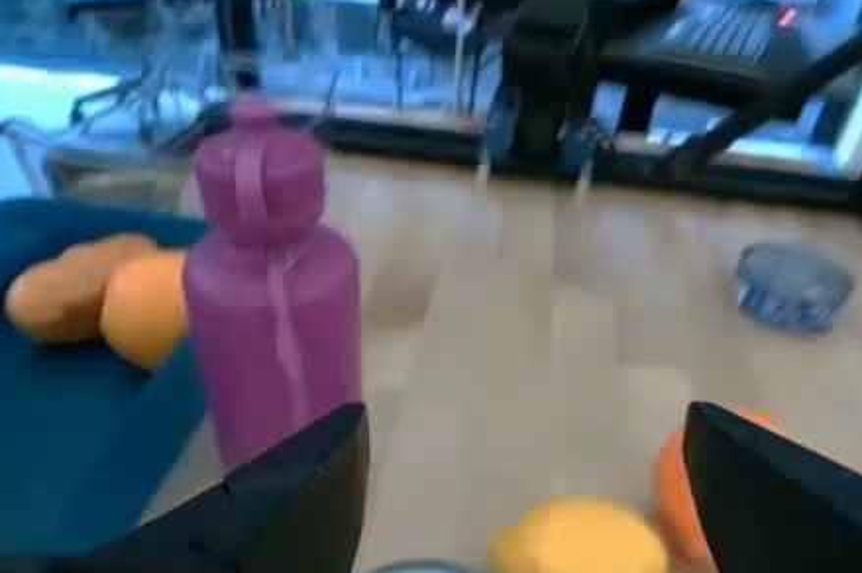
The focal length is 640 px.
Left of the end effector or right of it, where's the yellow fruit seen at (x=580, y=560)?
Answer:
right
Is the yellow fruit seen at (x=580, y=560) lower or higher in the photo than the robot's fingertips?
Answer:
lower
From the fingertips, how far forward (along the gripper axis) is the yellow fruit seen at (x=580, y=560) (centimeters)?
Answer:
11.7 cm
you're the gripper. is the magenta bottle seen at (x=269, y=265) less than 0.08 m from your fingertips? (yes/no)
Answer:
no
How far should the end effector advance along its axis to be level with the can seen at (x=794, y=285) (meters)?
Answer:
0.368 m
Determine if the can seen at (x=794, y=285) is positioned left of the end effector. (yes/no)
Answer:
no
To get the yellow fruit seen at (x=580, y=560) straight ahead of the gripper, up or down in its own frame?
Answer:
down
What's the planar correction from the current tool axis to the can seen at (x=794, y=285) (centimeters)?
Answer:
right by 24.2 cm, then down by 8.4 cm
